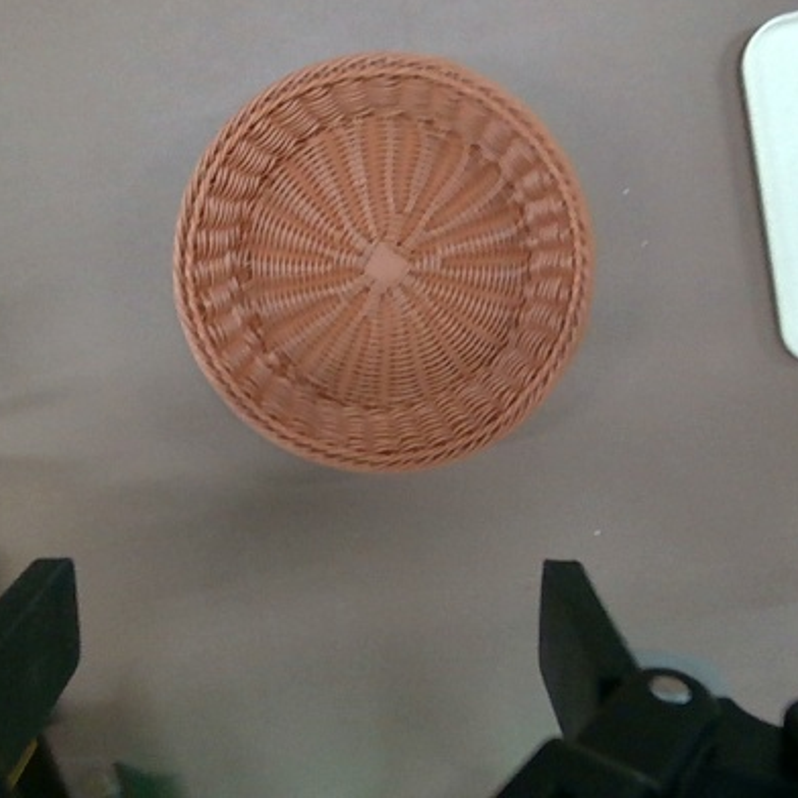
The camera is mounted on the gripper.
The basket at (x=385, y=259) within 99 centimeters of the fingers' ends? Write 1 for yes and 0 for no.
1
